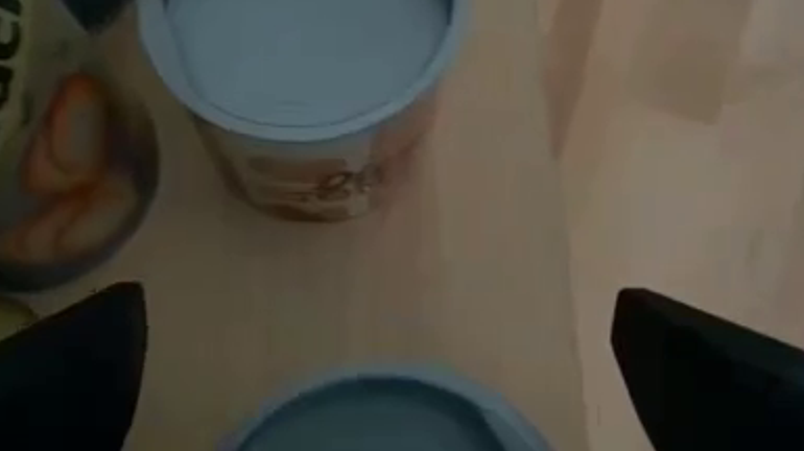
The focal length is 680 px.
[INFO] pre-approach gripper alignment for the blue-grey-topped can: left: 0.016 m, up: 0.043 m
